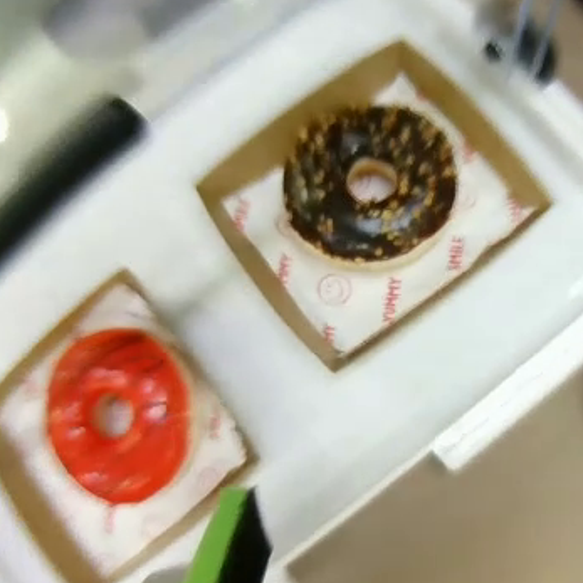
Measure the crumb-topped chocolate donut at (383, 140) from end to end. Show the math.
Actual size ~ 8.8 cm
Opposite edges: (284, 184), (456, 184)
Apparent size = 456 - 284 = 172 px
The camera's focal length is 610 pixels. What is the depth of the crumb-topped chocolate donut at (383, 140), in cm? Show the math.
Distance = focal length * actual size / apparent size = 610 * 8.8 / 172 = 31.2 cm
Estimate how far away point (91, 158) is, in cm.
13.7
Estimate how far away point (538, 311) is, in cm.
31.9
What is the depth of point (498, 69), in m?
0.323
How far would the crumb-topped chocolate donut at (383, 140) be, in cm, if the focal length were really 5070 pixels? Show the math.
Distance = focal length * actual size / apparent size = 5070 * 8.8 / 172 = 259.4 cm
